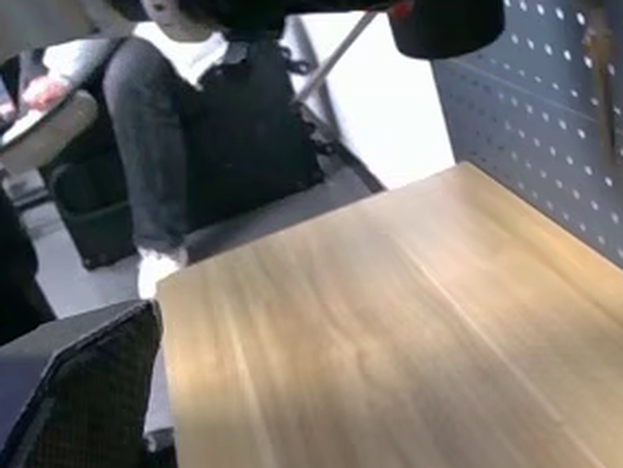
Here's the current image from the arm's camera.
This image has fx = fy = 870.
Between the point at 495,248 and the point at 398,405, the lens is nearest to the point at 398,405.
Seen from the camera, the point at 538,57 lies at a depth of 55.4 cm.
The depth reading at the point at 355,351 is 54.0 cm.
